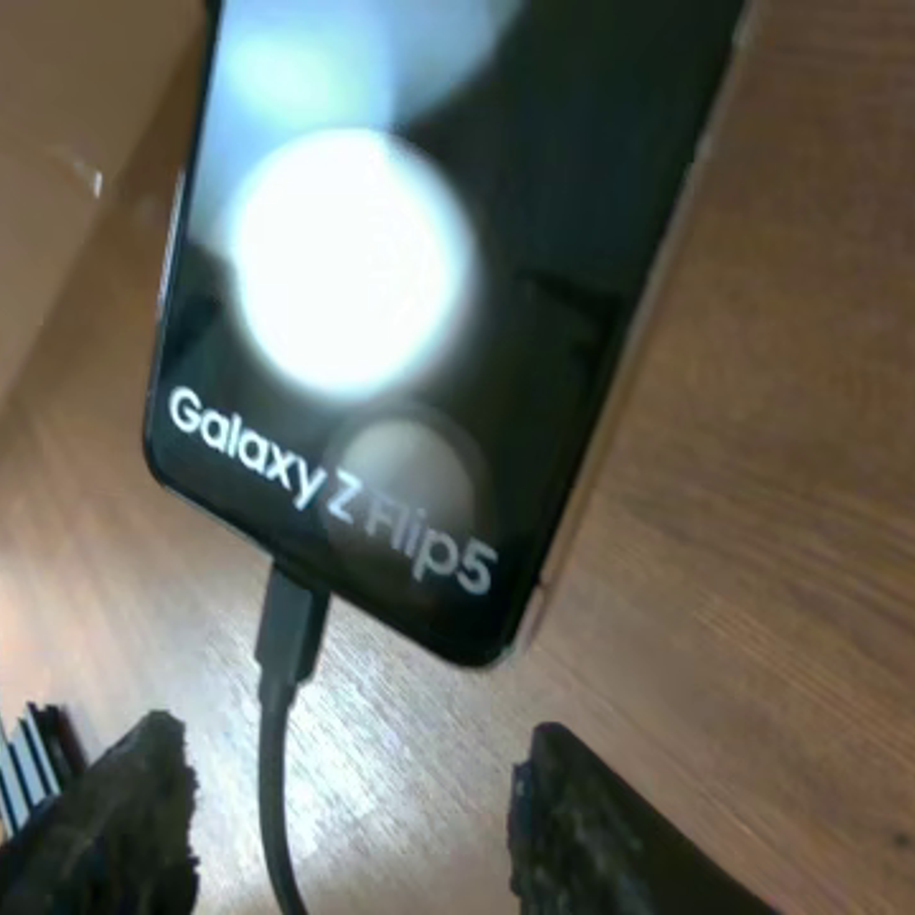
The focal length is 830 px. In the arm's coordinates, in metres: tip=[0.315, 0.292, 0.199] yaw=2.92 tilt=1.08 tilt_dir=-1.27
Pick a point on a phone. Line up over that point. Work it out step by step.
Phone: pixel (446, 143)
Spot straight below the gripper: (859, 810)
Error right in the picture ≈ 0.026 m (measured in the arm's xy plane; from this camera angle, the point appears left of the landing spot)
Error up in the picture ≈ 0.064 m
Picture right, in the arm's axes = (cos(yaw), sin(yaw)) = (cos(2.92), sin(2.92)) = (-0.976, 0.220)
Picture up, in the arm's axes = (-sin(yaw), cos(yaw)) = (-0.220, -0.976)
Move = error right × picture right + error up × picture up = 0.026 × (-0.976, 0.220) + 0.064 × (-0.220, -0.976) = (-0.039, -0.057) m
New position = tip + move = (0.315, 0.292) + (-0.039, -0.057) = (0.276, 0.235) m
Distance to move = √((-0.039)² + (-0.057)²) = 0.069 m
Lined up before moving (within 0.02 m)? 0.069 ≥ 0.02, so no
